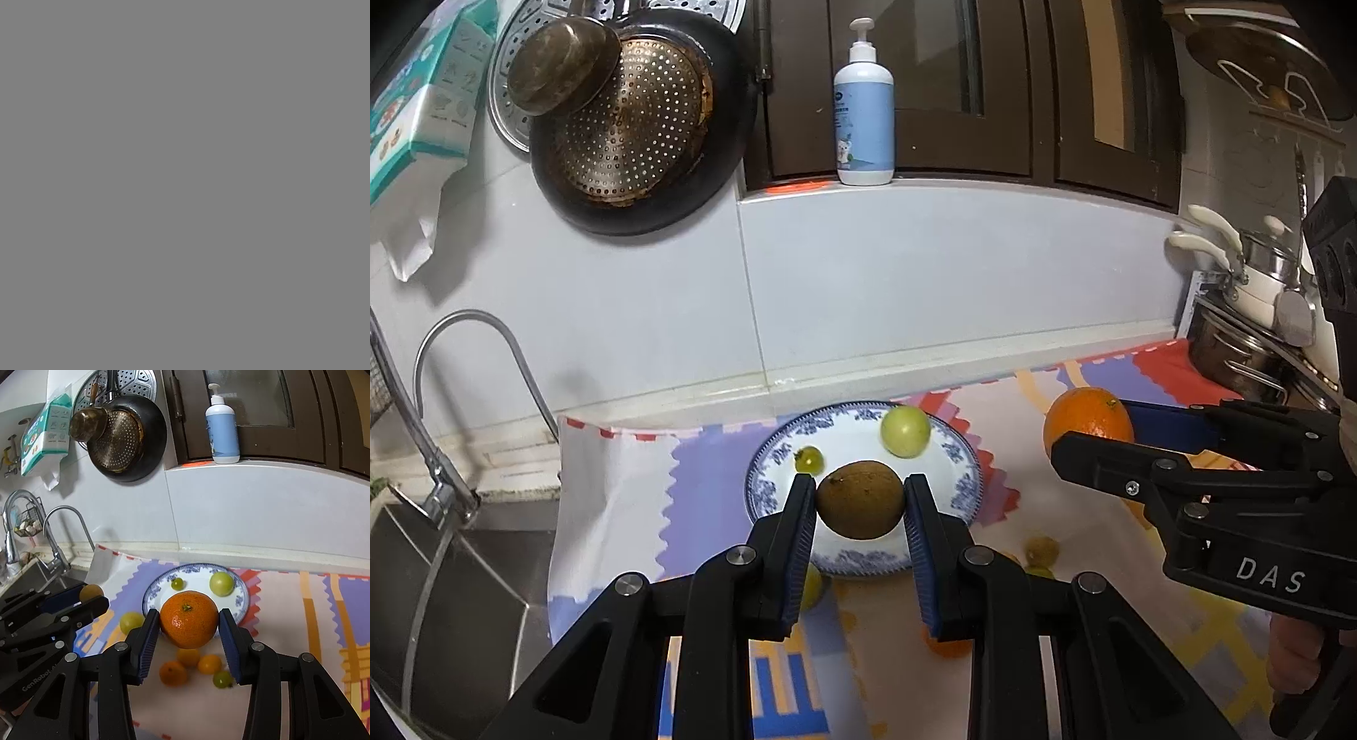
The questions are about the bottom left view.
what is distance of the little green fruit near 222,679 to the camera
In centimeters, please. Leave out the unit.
18.8
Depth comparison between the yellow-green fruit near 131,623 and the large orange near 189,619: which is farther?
yellow-green fruit
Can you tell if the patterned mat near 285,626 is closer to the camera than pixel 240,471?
Yes
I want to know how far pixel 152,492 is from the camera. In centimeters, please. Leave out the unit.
39.7
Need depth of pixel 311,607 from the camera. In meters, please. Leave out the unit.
0.276
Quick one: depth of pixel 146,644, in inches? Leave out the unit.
3.0
